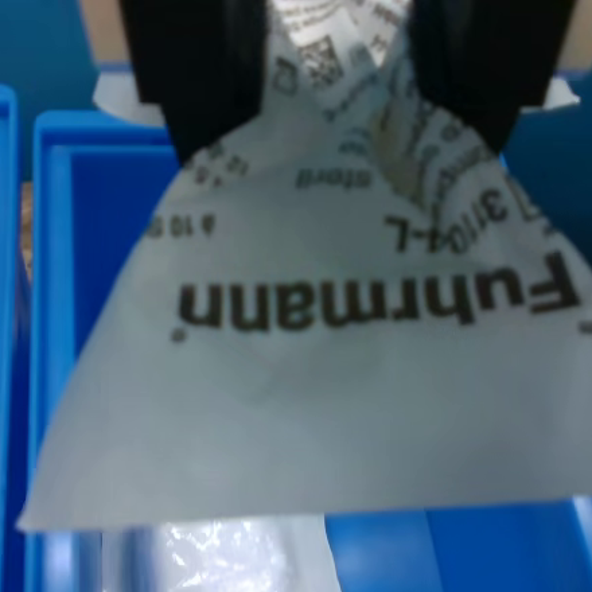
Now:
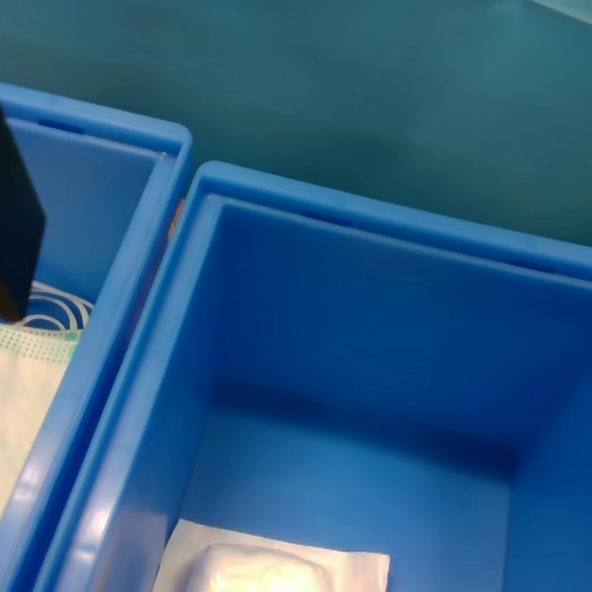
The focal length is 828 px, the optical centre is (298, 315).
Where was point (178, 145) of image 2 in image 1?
[5, 105]
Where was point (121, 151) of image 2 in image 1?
out of view
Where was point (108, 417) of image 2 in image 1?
[38, 384]
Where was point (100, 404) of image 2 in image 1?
[22, 376]
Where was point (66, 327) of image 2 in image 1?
out of view
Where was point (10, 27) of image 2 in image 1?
out of view
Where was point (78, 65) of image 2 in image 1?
out of view
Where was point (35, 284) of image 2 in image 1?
out of view
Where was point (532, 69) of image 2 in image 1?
out of view
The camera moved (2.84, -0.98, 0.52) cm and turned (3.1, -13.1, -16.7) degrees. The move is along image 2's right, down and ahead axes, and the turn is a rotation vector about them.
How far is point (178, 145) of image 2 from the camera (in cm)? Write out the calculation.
Same point in image 1: (5, 105)
Lens distortion: small
With the camera's turn undone = (5, 105) rotated by (-3.1, 13.1, 16.7) degrees = (266, 115)
Parallax in x = 266 − 178 = 88 px
Pixels from centre = 266 − 298 = -32 px
Depth = (focal length × move right − pixels from centre × move ahead) / parallax = (828 × 2.84 − (-32) × 0.52) / 88 = (2351.52 − (-16.64)) / 88 = 2368.16 / 88 = 26.9 cm
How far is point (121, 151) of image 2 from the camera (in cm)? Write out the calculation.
Same point in image 1: out of view, so can't triangulate
Estimated depth ≈ 26.9 cm
